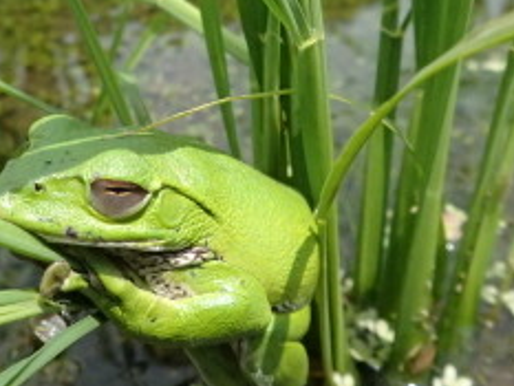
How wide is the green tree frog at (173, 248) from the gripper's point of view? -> 3.1 centimetres
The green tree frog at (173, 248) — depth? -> 15.2 centimetres
